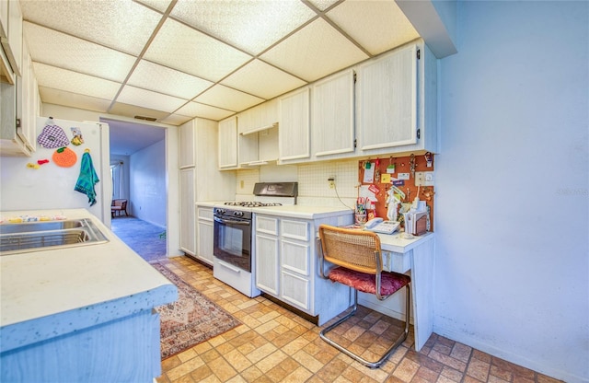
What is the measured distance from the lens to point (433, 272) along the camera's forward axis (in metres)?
2.07

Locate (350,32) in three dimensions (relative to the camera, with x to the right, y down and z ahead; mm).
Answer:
(389, -1109, 1785)

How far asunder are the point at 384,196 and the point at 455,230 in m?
0.61

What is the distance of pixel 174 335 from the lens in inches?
79.0

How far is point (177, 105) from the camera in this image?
329 cm

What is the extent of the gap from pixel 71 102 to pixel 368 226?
3.72 meters

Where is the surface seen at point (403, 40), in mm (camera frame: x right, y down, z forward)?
(799, -1102, 1872)

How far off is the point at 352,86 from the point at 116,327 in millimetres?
2232

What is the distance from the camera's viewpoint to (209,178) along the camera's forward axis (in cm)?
395

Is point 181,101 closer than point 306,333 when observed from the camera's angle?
No

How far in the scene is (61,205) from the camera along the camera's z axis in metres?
2.48

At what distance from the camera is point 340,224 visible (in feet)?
7.88

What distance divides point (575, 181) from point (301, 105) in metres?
2.13

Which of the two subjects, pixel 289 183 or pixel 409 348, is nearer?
pixel 409 348

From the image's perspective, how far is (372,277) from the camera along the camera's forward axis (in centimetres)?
187

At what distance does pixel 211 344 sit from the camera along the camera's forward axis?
1.90 metres

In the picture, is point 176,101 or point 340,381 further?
point 176,101

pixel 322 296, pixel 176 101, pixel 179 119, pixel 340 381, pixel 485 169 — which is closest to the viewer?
pixel 340 381

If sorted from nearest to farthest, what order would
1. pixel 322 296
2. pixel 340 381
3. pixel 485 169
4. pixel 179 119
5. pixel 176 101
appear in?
pixel 340 381, pixel 485 169, pixel 322 296, pixel 176 101, pixel 179 119

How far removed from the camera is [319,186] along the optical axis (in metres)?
2.89

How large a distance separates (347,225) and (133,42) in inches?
90.2

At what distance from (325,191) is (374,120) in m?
1.00

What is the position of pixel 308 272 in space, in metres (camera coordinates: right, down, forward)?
(0.12, 0.69, 2.16)
